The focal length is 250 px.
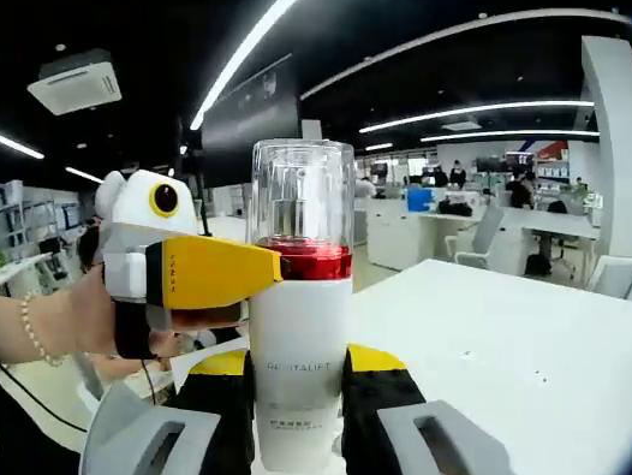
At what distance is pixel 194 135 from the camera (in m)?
4.089

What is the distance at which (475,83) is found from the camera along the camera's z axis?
2.934 metres

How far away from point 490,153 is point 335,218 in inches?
256.89

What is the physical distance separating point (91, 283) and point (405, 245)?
2.920 m

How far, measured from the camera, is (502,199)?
10.132ft

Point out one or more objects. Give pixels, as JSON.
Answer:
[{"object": "white table", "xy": [520, 357]}]

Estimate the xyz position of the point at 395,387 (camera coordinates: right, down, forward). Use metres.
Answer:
(0.028, 0.050, 0.072)

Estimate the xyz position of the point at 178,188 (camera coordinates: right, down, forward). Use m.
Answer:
(-0.107, -0.039, 0.176)

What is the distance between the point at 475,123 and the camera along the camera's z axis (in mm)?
4794

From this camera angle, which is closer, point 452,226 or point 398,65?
point 452,226

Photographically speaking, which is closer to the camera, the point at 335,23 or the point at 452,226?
the point at 335,23

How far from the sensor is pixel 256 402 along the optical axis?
8.7 centimetres

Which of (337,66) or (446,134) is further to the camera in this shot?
(446,134)

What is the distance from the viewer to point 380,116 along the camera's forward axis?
486.5cm

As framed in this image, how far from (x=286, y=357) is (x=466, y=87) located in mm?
4696

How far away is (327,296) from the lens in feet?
0.281

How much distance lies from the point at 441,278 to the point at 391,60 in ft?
10.350

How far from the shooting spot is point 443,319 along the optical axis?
664mm
